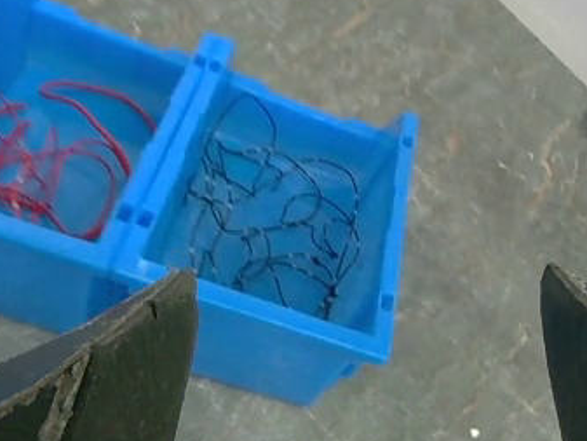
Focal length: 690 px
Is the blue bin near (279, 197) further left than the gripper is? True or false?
true
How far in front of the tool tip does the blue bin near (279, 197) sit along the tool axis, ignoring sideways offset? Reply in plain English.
The remaining forward travel before the fingers are even with the blue bin near (279, 197) is 27.1 cm.
